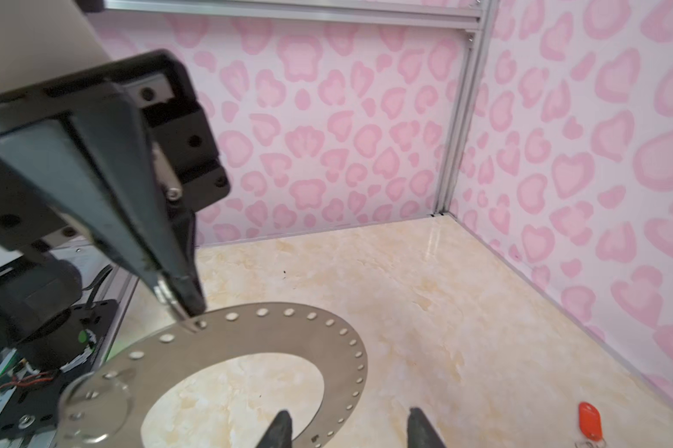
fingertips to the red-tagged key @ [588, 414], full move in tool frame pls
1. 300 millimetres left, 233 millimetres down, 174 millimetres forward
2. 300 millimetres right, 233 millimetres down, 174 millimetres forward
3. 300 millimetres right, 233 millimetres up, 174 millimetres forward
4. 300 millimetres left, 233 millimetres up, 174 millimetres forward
2
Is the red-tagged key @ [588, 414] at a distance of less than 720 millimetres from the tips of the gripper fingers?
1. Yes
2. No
1
